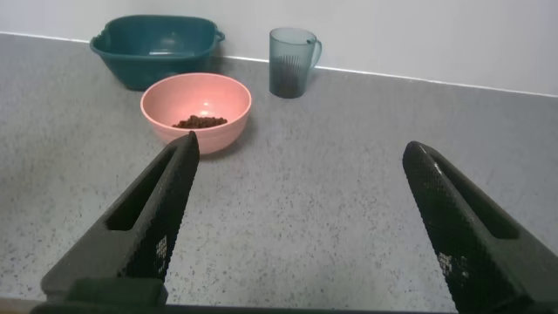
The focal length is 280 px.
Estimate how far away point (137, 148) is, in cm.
40.7
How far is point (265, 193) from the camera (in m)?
0.366
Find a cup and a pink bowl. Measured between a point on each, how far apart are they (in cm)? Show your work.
Cup: at (295, 44), depth ≈ 47.2 cm
Pink bowl: at (200, 94), depth ≈ 45.1 cm
Offset across the image ≈ 17.5 cm
Depth offset = 47.2 - 45.1 = 2.1 cm
Straight-line distance = sqrt(offset across the image^2 + depth offset^2) = sqrt(17.5^2 + 2.1^2) = 17.6 cm
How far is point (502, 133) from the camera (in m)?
0.523
